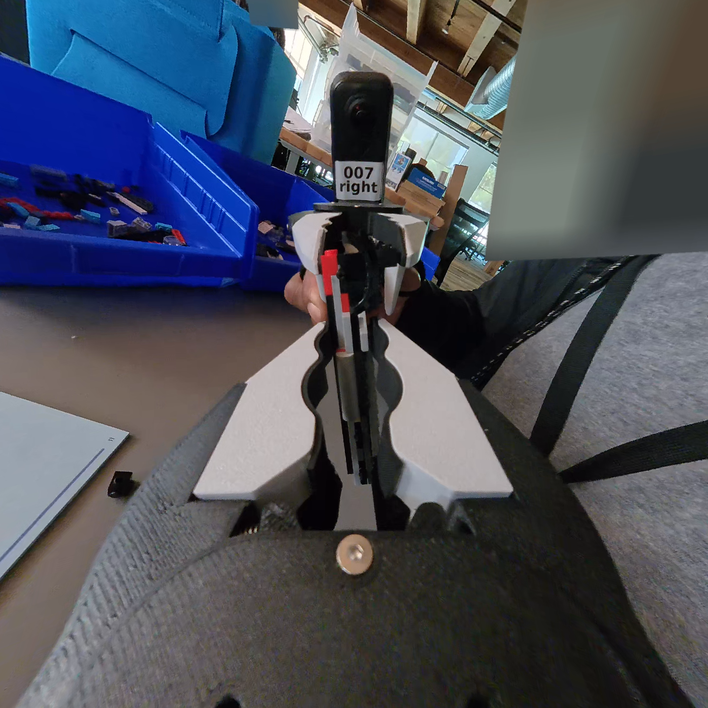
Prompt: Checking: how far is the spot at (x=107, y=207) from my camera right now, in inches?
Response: Close to 14.8in.

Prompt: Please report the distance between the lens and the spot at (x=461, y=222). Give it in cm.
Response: About 212.1cm.

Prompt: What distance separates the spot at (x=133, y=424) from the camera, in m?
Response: Its depth is about 0.192m.

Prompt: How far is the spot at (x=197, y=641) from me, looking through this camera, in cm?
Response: The depth is 4.1cm.

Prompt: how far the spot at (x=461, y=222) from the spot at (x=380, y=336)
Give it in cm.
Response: Around 233.0cm, point to point.

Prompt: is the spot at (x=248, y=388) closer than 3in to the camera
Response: no

